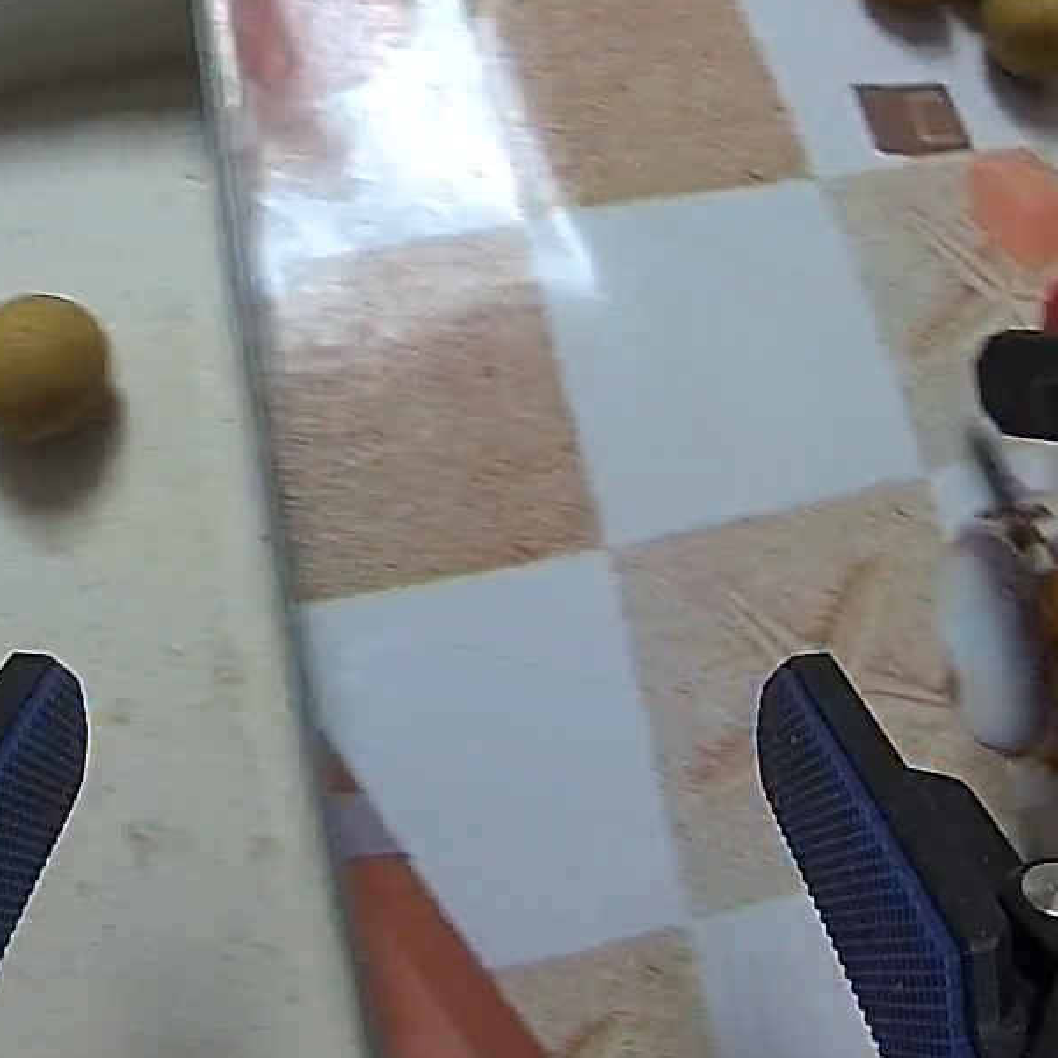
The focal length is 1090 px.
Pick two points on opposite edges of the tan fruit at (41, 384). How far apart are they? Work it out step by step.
Real span ≈ 2.6 cm
Edge pixels: (14, 297), (59, 439)
Span in the image = √((59 − 14)² + (439 − 297)²) = 149 px
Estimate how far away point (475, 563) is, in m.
0.184
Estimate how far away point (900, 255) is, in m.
0.206
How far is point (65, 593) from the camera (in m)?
0.178
